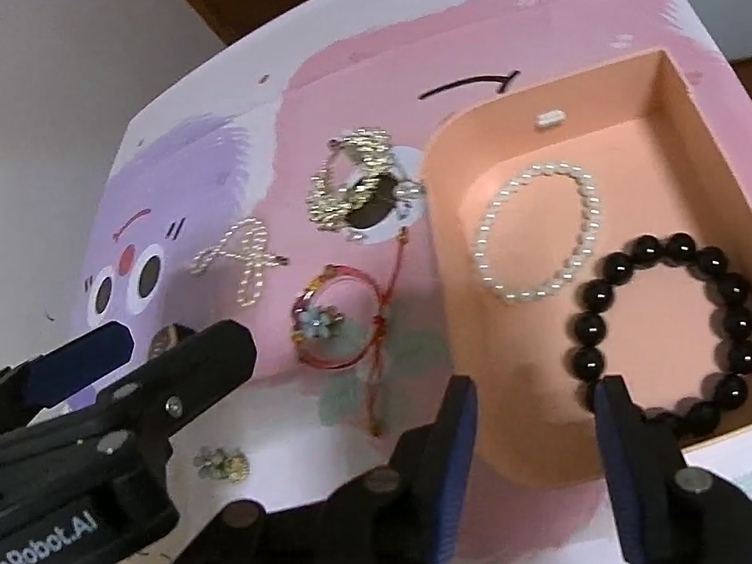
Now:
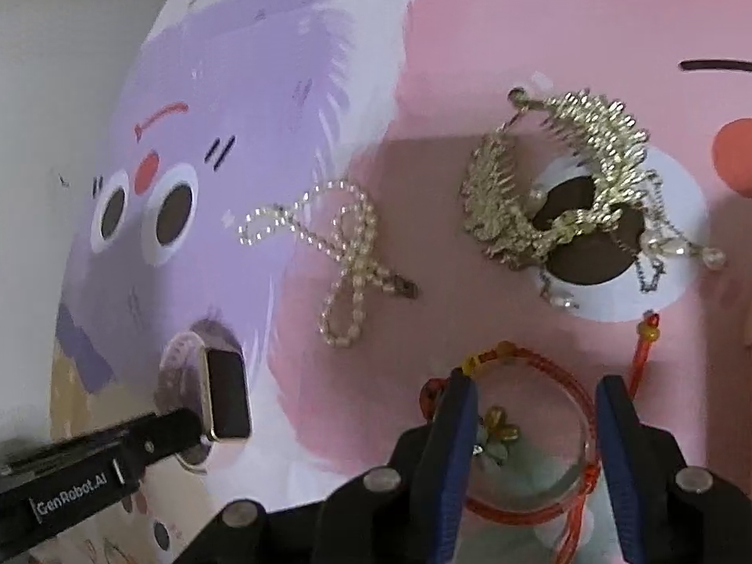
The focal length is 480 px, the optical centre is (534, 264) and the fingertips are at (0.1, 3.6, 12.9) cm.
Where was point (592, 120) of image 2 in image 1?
[361, 139]
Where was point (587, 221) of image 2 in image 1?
[361, 191]
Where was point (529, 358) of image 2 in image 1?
[342, 270]
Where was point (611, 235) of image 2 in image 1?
[378, 195]
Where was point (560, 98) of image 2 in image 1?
[349, 135]
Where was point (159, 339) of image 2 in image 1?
[143, 353]
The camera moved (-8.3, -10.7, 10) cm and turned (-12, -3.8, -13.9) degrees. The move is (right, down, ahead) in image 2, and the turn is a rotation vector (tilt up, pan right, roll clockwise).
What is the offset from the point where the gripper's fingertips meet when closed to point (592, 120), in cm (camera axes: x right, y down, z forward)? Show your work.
Match in image 1: (361, 139)
Lens distortion: too large to triangulate
Depth ≈ 16.8 cm
Right of the camera ≈ 2.1 cm
Down from the camera ≈ -5.2 cm
From the fingertips = (right, down, depth) − fingertips = (2.1, -5.2, 16.8) − (0.1, 3.6, 12.9) = (2.0, -8.8, 3.9) cm
Between the fingers? no
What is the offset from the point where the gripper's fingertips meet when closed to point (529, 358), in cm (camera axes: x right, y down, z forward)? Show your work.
Match in image 1: (342, 270)
Lens distortion: small
Without the rotation = (342, 270) rotated by (12, 3.8, 13.9) degrees = (389, 127)
Shift in y = 127 − 358 = -231 px
Pixels from centre = 127 − 264 = -137 px
Depth = (focal length × move down − pixels from centre × move ahead) ÷ shift = (480 × (-10.7) − (-137) × 10) ÷ (-231) = (-5136 − (-1370)) ÷ (-231) = -3766 ÷ (-231) = 16.3 cm
Right of the camera = (x − centre x) × depth ÷ focal length = (529 − 534) × 16.3 ÷ 480 = -0.2 cm
Down from the camera = (y − centre y) × depth ÷ focal length = (358 − 264) × 16.3 ÷ 480 = 3.2 cm
From the fingertips = (right, down, depth) − fingertips = (-0.2, 3.2, 16.3) − (0.1, 3.6, 12.9) = (-0.3, -0.4, 3.4) cm
Between the fingers? no
